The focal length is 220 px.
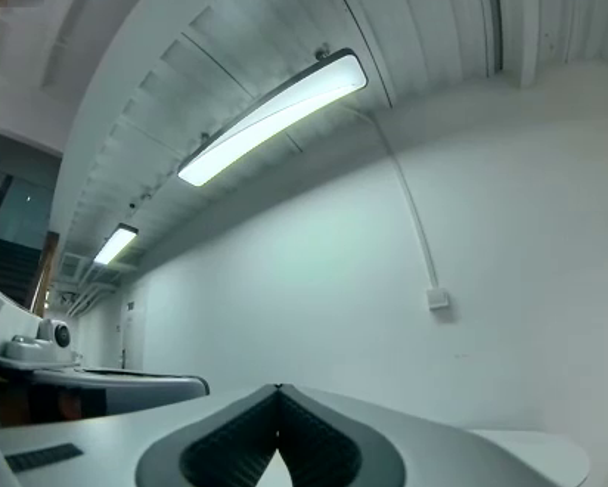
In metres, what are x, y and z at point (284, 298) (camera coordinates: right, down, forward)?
(-0.120, 0.338, 1.330)

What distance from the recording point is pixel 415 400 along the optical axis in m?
0.797

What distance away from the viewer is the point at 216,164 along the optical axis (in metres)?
1.240

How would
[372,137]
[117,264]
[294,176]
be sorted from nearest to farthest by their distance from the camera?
[372,137], [294,176], [117,264]

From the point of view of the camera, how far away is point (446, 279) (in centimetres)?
92.4

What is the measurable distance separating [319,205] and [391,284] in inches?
25.95

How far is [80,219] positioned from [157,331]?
1610 mm

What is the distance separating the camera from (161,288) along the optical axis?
2222 millimetres

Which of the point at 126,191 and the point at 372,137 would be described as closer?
the point at 372,137

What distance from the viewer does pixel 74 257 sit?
2.426m

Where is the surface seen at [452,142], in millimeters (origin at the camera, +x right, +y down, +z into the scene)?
(817, -574, 1107)

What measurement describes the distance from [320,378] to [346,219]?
2.939 ft

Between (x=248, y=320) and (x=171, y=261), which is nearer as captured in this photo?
(x=248, y=320)

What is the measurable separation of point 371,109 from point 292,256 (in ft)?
3.689

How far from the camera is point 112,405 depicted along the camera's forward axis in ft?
0.222

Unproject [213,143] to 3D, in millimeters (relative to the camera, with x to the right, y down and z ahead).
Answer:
(-470, -546, 1109)

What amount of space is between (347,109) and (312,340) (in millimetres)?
1461

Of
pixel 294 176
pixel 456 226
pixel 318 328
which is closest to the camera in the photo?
pixel 456 226

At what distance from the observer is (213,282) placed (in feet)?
5.696

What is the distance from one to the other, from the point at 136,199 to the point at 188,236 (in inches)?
25.53

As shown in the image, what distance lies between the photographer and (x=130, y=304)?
8.750ft

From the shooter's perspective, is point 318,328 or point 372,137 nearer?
point 318,328

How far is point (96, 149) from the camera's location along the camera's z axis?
1.093 meters
